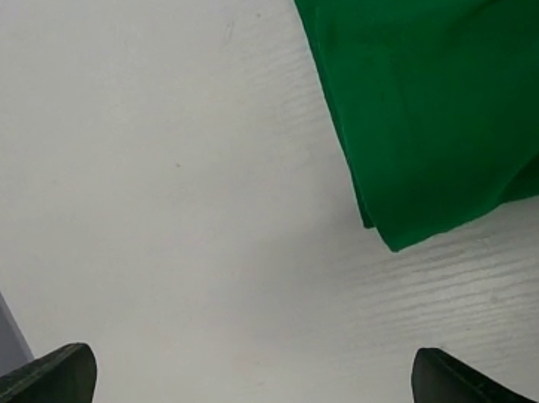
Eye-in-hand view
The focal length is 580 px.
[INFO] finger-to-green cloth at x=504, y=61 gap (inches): 4.4
